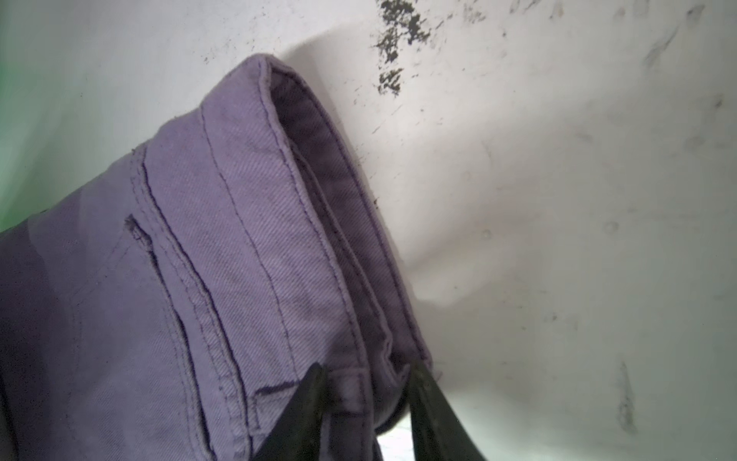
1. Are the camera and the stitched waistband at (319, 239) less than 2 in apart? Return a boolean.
False
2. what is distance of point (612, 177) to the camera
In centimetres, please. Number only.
9.0
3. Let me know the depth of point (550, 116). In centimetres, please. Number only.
9.8
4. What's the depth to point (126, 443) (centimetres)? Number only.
14.2
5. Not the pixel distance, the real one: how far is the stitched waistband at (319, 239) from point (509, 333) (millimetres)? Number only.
79
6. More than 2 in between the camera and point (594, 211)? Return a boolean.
True
